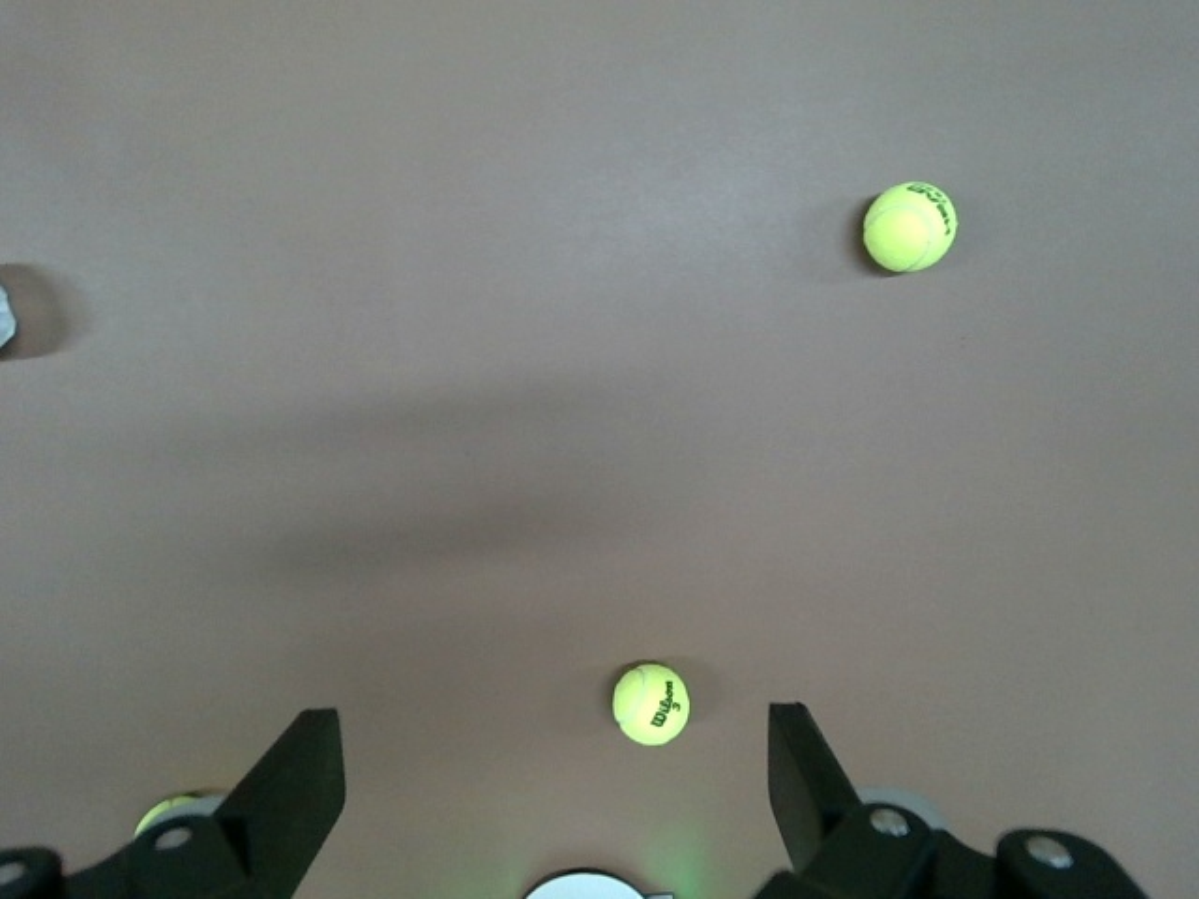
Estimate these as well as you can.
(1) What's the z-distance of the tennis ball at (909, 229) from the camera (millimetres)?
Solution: Looks like 528 millimetres.
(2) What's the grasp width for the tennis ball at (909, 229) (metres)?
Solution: Around 0.064 metres across.
